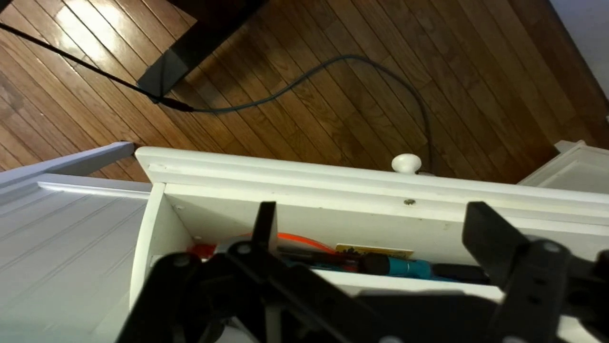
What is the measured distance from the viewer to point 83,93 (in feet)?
3.613

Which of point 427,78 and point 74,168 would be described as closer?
point 74,168

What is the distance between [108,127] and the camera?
3.705 ft

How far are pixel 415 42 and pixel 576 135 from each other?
643mm

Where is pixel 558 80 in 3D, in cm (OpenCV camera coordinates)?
(83.2, -30.7, 115.2)

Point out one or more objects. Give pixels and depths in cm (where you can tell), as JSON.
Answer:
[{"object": "cable", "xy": [300, 79]}, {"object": "round white knob", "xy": [407, 163], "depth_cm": 33.0}]

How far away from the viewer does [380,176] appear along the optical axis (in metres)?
0.306

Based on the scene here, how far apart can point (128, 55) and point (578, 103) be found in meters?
1.467

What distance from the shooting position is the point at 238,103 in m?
1.130

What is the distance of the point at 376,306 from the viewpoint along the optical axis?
90mm

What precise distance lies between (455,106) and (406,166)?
3.118 ft

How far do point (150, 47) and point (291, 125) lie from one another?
1.622 feet

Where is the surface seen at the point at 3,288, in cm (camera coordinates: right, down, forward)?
(-31.6, 12.0, 36.4)

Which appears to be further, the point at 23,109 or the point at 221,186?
the point at 23,109

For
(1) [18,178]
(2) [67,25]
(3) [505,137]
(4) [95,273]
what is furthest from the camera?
(3) [505,137]

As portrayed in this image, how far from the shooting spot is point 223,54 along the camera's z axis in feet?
3.595

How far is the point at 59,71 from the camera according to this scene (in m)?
1.083

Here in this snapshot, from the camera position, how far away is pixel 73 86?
1.095m
